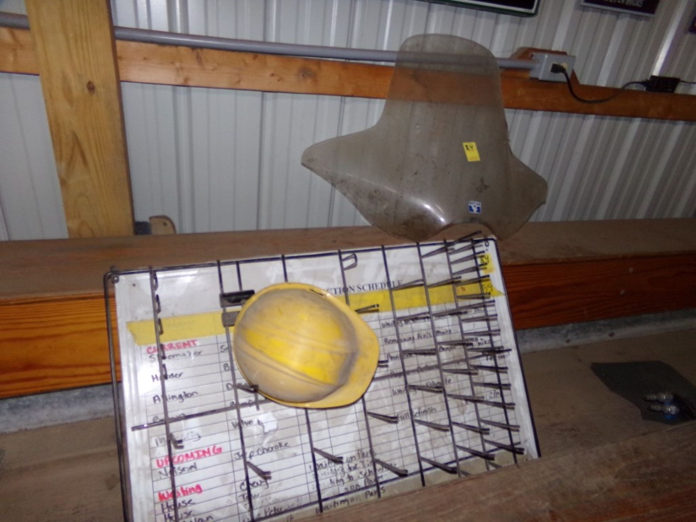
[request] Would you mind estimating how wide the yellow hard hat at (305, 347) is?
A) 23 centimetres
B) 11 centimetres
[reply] A) 23 centimetres
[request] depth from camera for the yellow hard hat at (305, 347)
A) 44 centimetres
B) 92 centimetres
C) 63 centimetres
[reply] B) 92 centimetres
